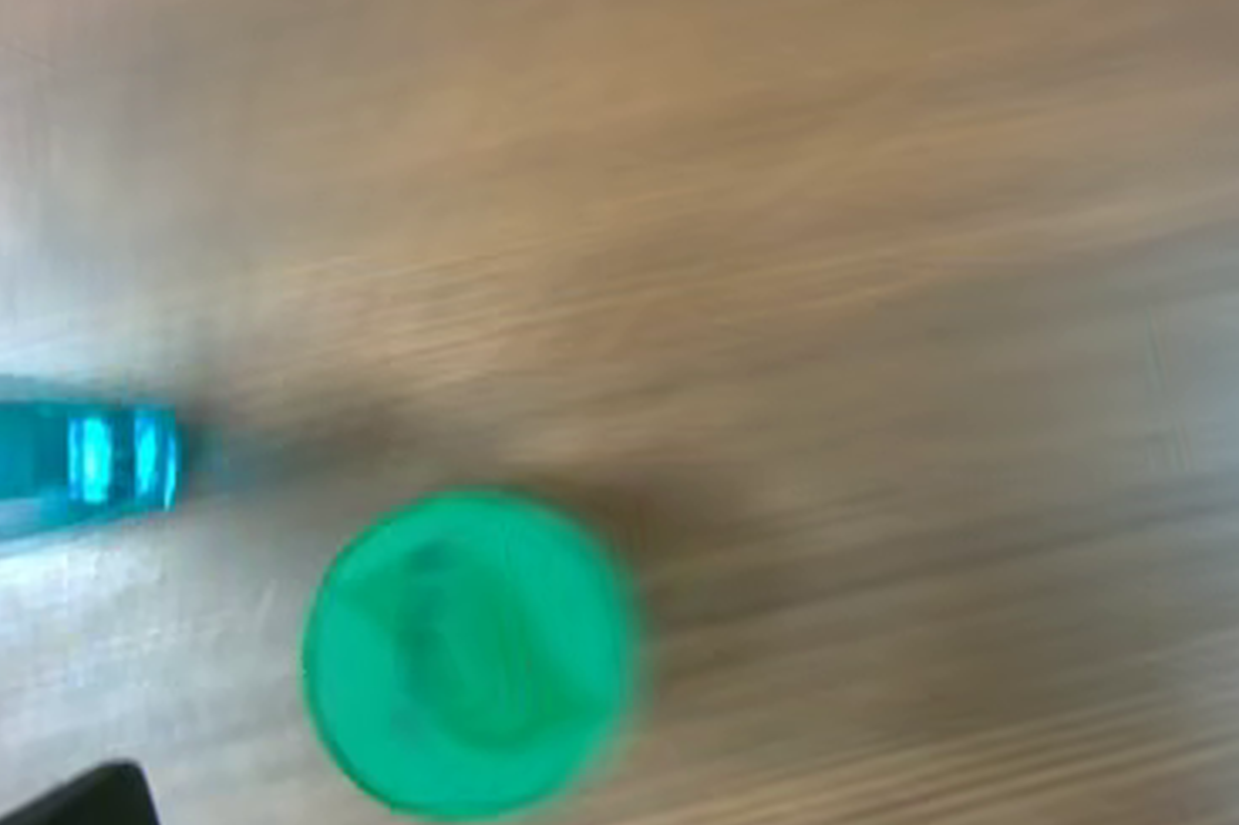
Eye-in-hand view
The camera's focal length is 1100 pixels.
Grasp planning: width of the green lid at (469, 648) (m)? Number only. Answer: 0.062
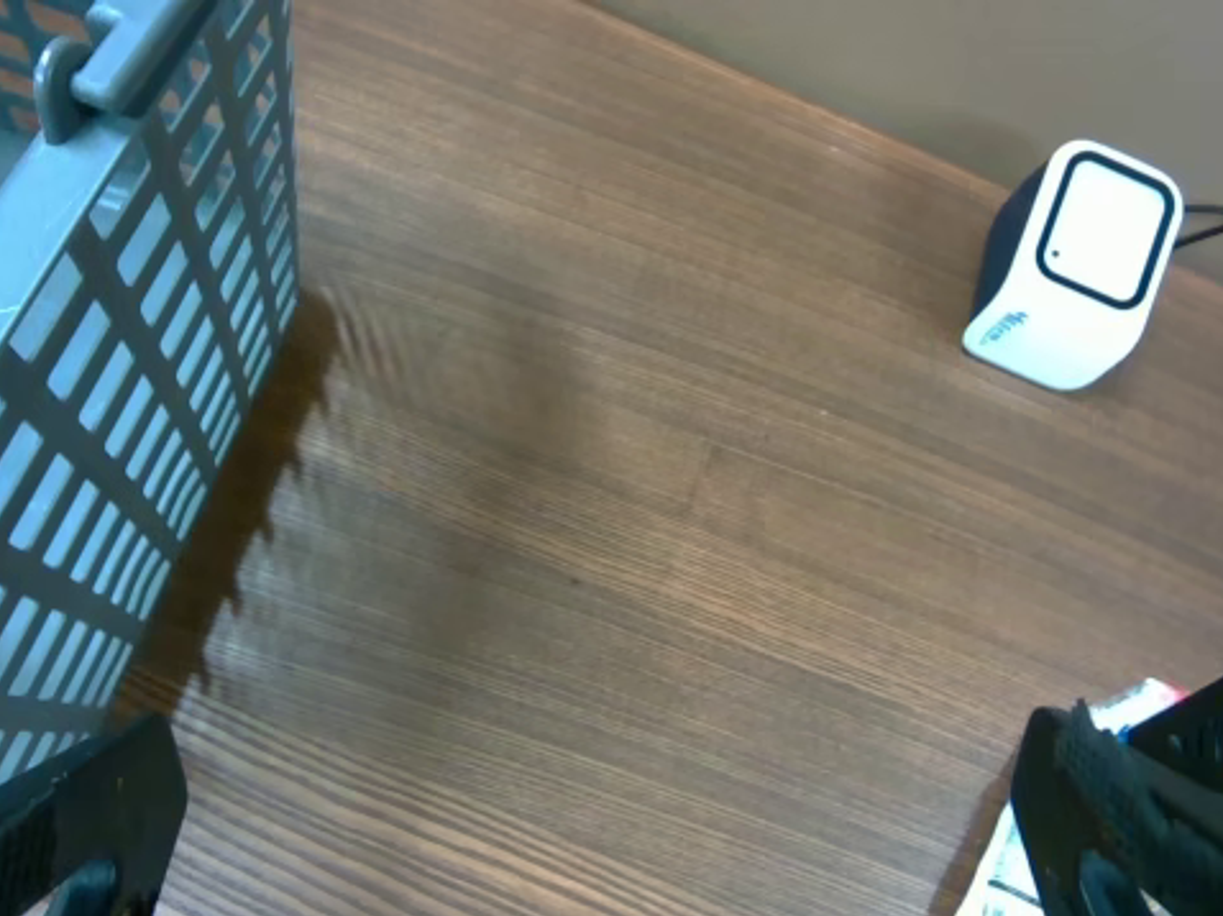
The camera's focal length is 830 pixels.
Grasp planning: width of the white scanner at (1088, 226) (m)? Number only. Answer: 0.103
